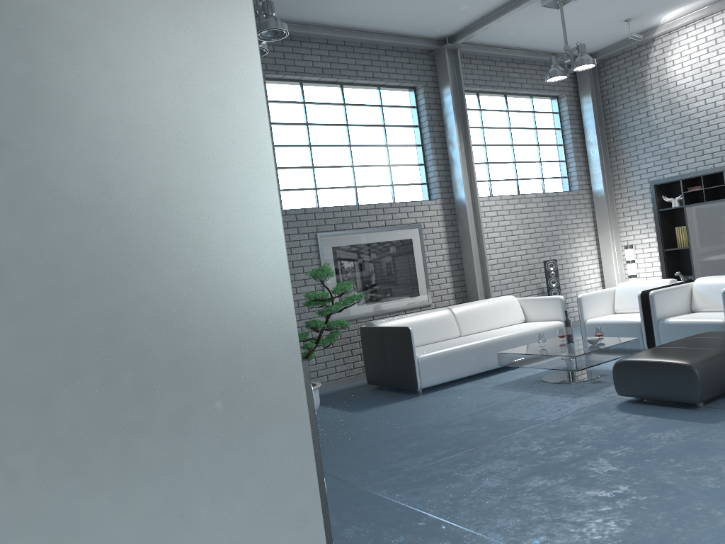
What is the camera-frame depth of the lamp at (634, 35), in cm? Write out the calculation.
Edges: (631, 18), (636, 41)
True span across the view ≈ 30.4 cm
Apparent span = √((636 - 631)² + (41 - 18)²) = 24 px
Focal length ≈ 630 px
Depth = focal length · true span / apparent span = 630 · 30.4 / 24 = 798.0 cm
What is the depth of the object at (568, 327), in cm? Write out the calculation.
Edges: (566, 310), (570, 344)
True span across the view ≈ 31.5 cm
Apparent span = √((570 - 566)² + (344 - 310)²) = 34 px
Depth = focal length · true span / apparent span = 630 · 31.5 / 34 = 583.7 cm
